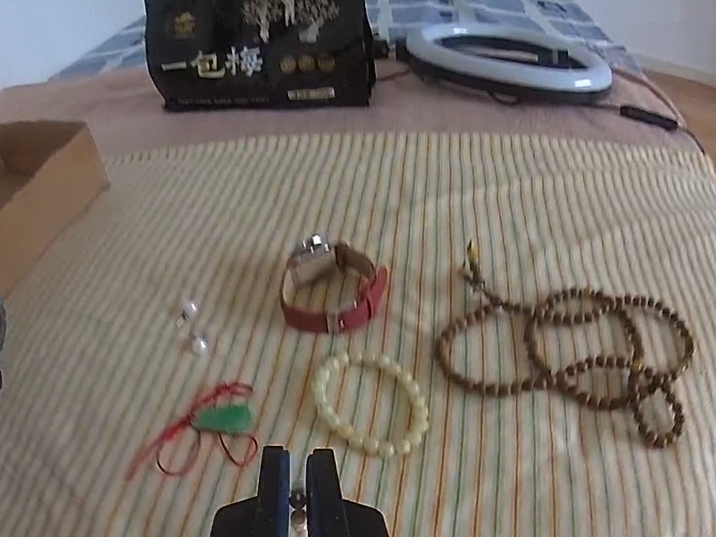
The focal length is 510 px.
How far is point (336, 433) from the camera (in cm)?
24.4
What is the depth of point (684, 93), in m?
1.153
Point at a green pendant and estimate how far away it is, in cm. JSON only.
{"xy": [221, 418], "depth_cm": 25.7}
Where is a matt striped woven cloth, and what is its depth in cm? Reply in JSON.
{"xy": [538, 504], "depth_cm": 20.2}
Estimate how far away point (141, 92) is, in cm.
58.9
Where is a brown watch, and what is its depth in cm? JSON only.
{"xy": [313, 261], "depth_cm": 30.0}
